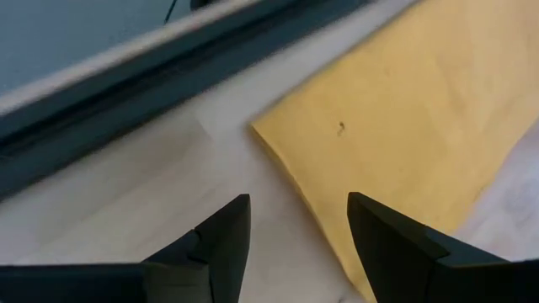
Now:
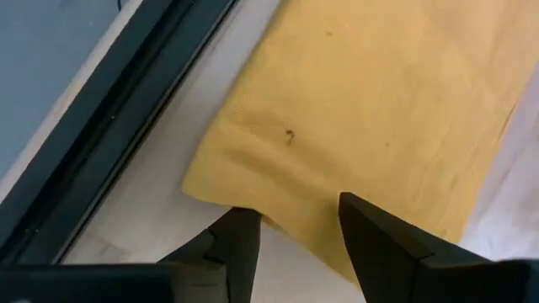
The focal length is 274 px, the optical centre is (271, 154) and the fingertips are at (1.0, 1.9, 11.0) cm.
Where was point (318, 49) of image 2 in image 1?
[378, 78]
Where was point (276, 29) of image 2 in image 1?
[355, 54]
